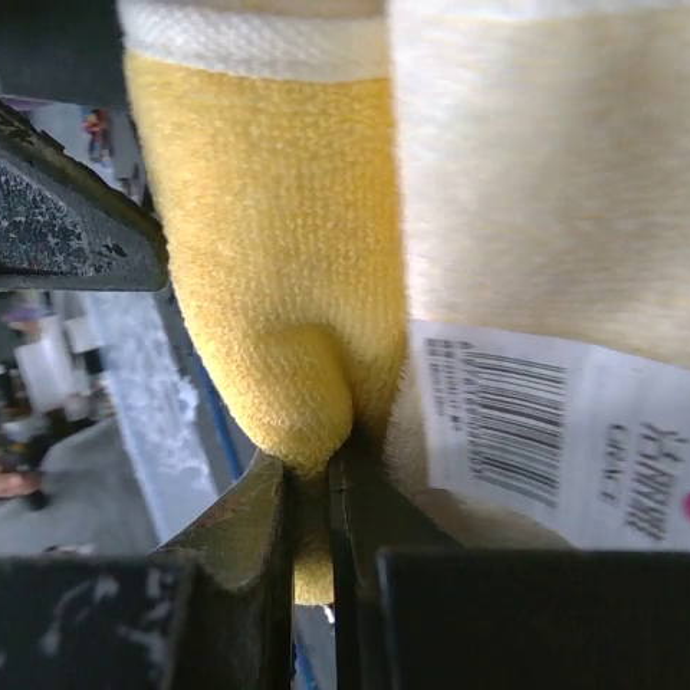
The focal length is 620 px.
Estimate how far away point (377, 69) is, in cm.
8.4
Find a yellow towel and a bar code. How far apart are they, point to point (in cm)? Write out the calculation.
Yellow towel: at (258, 86), depth: about 8.2 cm
Bar code: at (516, 387), depth: about 9.5 cm
Difference across the image: about 5.5 cm
Depth difference = 9.5 - 8.2 = 1.3 cm
Distance = sqrt(difference across the image^2 + depth difference^2) = sqrt(5.5^2 + 1.3^2) = 5.7 cm
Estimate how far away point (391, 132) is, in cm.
8.8
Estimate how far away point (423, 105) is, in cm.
8.4
